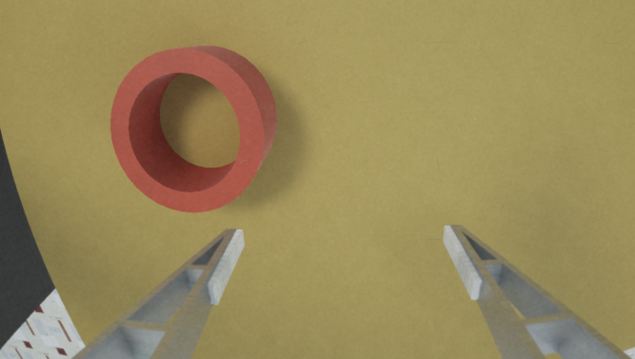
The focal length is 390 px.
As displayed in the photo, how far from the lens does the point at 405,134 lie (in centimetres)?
27.2

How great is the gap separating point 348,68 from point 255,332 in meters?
0.25

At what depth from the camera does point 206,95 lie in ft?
0.89

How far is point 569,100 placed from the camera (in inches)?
9.94

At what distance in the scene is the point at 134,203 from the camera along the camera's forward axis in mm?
305

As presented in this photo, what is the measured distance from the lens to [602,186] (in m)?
0.28

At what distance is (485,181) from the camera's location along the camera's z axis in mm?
280

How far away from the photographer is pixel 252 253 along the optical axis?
31.4cm

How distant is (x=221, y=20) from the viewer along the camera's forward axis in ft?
0.82

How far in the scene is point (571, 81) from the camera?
0.811 ft

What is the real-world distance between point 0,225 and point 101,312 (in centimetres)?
38.1

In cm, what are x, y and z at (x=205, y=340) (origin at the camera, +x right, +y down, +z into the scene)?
(-11.1, 15.8, 35.5)

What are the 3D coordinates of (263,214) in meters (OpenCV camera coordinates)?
(-0.042, 0.027, 0.300)

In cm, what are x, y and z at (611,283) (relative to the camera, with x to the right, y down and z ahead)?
(29.5, 10.8, 31.0)

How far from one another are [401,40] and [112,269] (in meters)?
0.32
